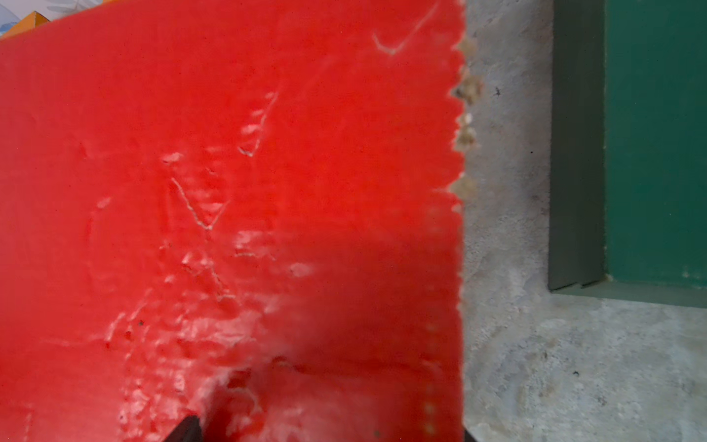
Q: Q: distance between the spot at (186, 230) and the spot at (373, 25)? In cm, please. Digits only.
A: 7.5
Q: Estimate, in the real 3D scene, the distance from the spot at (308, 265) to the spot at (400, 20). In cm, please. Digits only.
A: 6.1
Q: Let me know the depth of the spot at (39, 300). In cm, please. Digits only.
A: 11.3
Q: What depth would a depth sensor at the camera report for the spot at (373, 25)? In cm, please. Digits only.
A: 8.6
